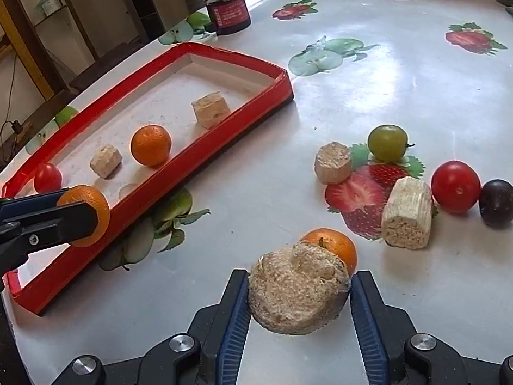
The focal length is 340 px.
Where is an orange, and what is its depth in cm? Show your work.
Pixel: (331, 239)
Endpoints: (312, 230), (357, 261)
Size in pixels = √((357 − 312)² + (261 − 230)²) = 55 px
True size ≈ 2.8 cm
Distance = focal length × true size / size in pixels = 340 × 2.8 / 55 = 17.3 cm
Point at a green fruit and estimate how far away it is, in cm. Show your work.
Pixel: (388, 141)
Endpoints: (367, 143), (407, 143)
Size in pixels = 407 − 367 = 40 px
True size ≈ 2.8 cm
Distance = focal length × true size / size in pixels = 340 × 2.8 / 40 = 23.8 cm
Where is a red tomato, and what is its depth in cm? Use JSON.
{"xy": [455, 183], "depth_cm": 17.7}
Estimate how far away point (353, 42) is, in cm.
35.4
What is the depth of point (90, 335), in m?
0.183
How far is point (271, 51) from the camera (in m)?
0.378
